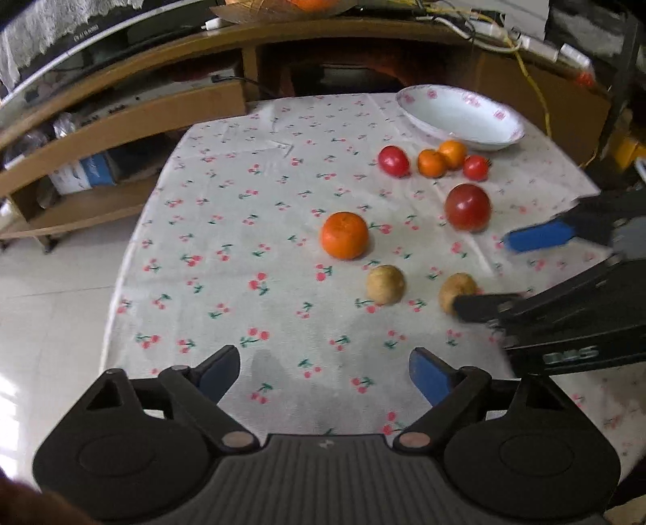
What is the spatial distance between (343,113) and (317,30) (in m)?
0.14

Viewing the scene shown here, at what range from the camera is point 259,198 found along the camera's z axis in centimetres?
27.3

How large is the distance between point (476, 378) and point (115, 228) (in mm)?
816

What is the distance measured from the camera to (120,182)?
21.48 inches

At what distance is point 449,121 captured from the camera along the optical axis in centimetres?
35.7

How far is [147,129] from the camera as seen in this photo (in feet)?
1.24

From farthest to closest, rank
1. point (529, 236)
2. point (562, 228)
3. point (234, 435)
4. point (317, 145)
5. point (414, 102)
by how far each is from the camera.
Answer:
point (414, 102) > point (317, 145) > point (529, 236) > point (562, 228) > point (234, 435)

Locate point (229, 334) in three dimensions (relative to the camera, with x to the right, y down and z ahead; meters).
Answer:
(-0.062, 0.036, 0.190)

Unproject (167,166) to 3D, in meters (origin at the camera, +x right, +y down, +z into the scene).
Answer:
(-0.194, -0.141, 0.321)

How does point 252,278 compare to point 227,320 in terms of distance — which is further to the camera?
point 252,278

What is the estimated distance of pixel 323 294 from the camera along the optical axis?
0.21 m

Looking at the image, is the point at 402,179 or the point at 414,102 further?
the point at 414,102

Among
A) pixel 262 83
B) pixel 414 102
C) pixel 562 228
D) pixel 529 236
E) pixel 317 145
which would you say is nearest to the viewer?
pixel 562 228

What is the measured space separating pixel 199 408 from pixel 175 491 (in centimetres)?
3.1

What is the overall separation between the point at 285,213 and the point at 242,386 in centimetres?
15.3

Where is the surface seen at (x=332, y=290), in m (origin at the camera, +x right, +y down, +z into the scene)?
(0.006, 0.008, 0.210)

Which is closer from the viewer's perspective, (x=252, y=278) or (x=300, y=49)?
(x=252, y=278)

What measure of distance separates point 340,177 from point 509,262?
0.591 ft

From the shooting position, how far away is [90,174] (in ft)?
1.68

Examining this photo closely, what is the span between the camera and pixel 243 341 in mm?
188

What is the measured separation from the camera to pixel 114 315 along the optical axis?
0.638ft

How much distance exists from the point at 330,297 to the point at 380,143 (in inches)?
8.79

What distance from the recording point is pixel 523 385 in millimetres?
75
